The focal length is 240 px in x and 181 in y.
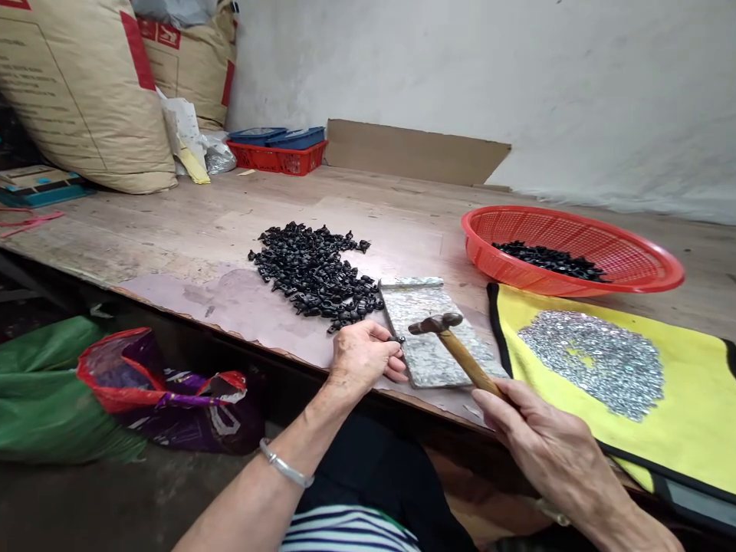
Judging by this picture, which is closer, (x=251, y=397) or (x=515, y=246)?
(x=515, y=246)

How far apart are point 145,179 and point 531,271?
0.933 m

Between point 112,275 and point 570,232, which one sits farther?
point 570,232

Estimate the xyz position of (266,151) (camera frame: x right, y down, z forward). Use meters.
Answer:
(-0.346, -0.567, 0.766)

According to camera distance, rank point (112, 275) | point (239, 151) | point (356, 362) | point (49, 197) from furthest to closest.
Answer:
point (239, 151) > point (49, 197) > point (112, 275) > point (356, 362)

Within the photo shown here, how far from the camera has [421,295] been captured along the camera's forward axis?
1.385 feet

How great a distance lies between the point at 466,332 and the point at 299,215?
497mm

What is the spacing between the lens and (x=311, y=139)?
75.4 centimetres

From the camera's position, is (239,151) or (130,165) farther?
(239,151)

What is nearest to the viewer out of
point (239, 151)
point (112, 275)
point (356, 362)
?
point (356, 362)

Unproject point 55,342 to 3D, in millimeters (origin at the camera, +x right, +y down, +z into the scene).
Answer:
(-877, 254, 512)

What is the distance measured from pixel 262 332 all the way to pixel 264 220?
38.7cm

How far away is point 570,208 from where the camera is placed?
946mm

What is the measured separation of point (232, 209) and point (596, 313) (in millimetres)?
780

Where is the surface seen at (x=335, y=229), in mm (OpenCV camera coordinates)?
(-78, -146, 562)

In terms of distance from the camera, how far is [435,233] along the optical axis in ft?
2.072

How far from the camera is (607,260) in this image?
1.833ft

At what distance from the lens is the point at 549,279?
1.330ft

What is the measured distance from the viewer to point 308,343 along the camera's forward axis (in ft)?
1.044

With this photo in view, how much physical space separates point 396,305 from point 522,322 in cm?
19.0

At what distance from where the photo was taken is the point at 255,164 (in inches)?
32.21

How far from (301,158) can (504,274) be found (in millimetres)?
760

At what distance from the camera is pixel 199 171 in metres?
0.680
